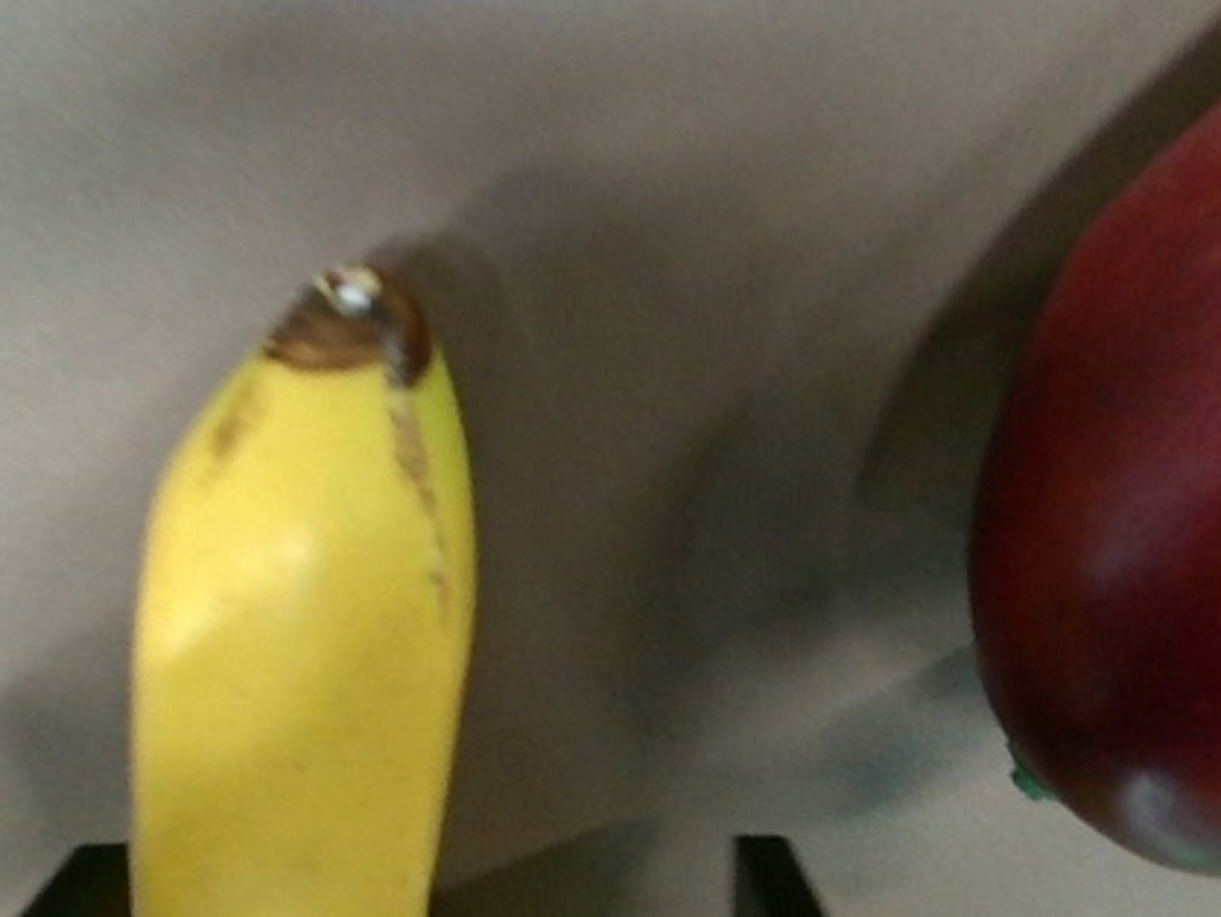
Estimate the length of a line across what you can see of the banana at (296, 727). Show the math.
True size: about 3.3 cm
Opposite edges: (133, 754), (462, 700)
Size in the image = sqrt((462 - 133)^2 + (754 - 700)^2) = 333 px
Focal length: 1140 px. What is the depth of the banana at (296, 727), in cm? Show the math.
Depth = focal length * true size / size in the image = 1140 * 3.3 / 333 = 11.3 cm
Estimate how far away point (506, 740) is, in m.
0.152
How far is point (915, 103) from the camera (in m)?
0.119
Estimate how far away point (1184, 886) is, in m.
0.169
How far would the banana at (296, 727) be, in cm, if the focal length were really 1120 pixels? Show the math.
Depth = focal length * true size / size in the image = 1120 * 3.3 / 333 = 11.1 cm
